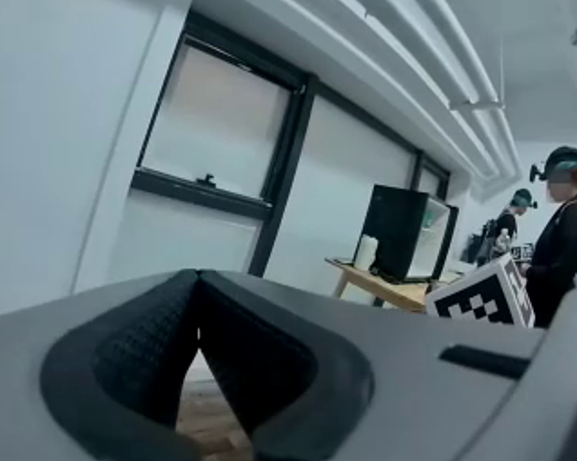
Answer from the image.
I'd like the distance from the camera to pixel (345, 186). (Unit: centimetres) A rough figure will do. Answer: About 214 centimetres
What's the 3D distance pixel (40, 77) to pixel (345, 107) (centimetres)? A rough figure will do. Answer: About 188 centimetres
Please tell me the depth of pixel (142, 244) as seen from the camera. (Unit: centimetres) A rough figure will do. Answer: About 127 centimetres
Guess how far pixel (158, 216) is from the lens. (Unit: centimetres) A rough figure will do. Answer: About 127 centimetres
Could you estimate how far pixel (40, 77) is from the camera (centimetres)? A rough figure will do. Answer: About 53 centimetres
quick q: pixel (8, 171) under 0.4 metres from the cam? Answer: No
